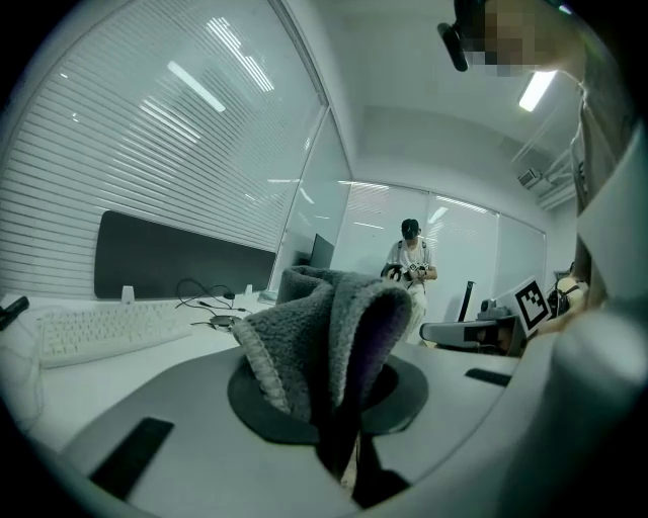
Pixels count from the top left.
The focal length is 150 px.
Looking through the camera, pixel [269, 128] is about 0.65 metres away.
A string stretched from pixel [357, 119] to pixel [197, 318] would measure 2.80 metres.
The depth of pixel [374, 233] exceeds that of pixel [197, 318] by 1.67 metres.
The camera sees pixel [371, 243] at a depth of 2.06 metres.
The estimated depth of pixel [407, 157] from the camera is 1.93 metres.
